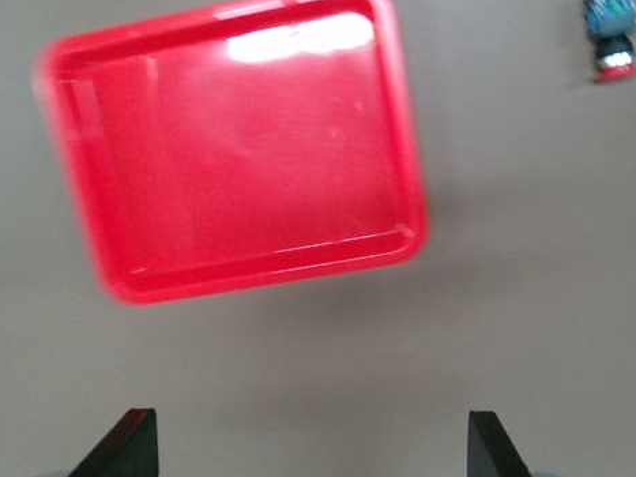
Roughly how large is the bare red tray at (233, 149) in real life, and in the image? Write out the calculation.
True size ≈ 33.8 cm
Opposite edges: (69, 186), (412, 110)
Size in pixels = √((412 - 69)² + (186 - 110)²) = 351 px
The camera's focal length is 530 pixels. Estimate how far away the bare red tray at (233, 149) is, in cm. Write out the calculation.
Depth = focal length × true size / size in pixels = 530 × 33.8 / 351 = 51.0 cm
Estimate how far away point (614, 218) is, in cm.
51.9
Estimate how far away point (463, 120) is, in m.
0.51
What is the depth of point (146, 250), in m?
0.55
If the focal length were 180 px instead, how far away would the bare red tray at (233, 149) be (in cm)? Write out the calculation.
Depth = focal length × true size / size in pixels = 180 × 33.8 / 351 = 17.3 cm
